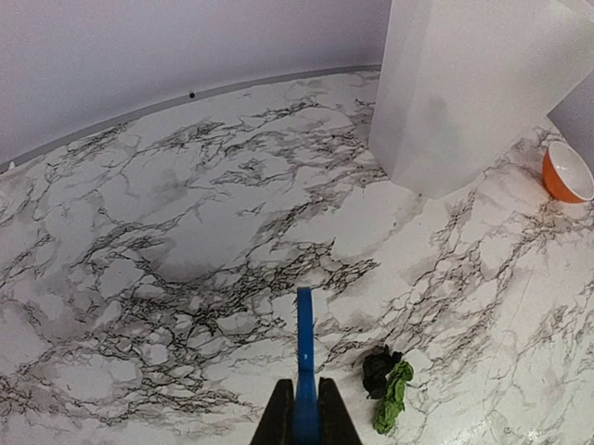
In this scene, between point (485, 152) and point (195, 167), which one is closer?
point (485, 152)

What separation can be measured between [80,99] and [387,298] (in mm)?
514

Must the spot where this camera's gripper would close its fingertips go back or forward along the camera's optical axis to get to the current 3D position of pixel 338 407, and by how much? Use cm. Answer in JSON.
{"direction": "back", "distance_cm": 2.0}

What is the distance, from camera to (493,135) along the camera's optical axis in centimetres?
21.7

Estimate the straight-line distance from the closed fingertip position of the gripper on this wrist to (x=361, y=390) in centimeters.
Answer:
22.4

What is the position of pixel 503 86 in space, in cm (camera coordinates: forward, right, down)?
(17.9, 14.5, -10.3)

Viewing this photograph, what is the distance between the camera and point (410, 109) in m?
0.286

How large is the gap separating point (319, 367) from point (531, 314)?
0.939ft

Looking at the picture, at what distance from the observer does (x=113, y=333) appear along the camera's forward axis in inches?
11.04

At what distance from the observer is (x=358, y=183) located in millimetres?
386

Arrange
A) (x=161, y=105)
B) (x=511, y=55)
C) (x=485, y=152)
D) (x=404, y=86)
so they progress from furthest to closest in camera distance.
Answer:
1. (x=161, y=105)
2. (x=404, y=86)
3. (x=485, y=152)
4. (x=511, y=55)

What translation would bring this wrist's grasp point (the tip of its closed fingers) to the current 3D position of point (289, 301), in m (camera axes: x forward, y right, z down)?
(0.221, -0.015, 0.022)

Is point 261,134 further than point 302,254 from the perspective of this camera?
Yes

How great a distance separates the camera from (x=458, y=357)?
0.299 metres

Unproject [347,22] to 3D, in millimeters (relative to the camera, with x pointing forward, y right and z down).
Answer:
(427, 72, -332)

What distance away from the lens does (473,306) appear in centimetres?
32.6

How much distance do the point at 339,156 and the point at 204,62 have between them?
0.830 ft

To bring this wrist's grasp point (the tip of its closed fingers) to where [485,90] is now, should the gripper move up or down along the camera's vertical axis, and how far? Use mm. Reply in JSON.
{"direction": "up", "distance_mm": 157}

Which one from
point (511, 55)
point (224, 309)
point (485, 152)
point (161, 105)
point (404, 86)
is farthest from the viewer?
point (161, 105)

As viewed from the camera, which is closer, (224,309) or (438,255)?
(224,309)

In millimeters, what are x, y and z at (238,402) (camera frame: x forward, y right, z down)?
(266, -62, 168)

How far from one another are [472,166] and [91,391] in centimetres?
45.6

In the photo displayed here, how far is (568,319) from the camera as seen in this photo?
0.324 meters

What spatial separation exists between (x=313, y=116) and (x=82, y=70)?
0.350 meters

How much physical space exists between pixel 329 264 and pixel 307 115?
0.734 ft

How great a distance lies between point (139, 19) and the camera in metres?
0.309

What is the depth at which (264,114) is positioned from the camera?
1.394 feet
